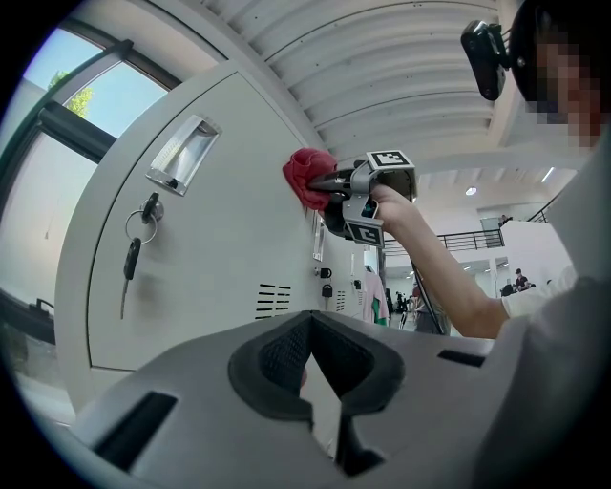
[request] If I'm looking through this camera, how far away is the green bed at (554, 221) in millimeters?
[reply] Not in view
[request] I'd like to know the distance between the spot at pixel (360, 273) and the spot at pixel (302, 188). Report lengths in millimeters.
[reply] 569mm
[request] Can the camera see the cloth right now?
[reply] Yes
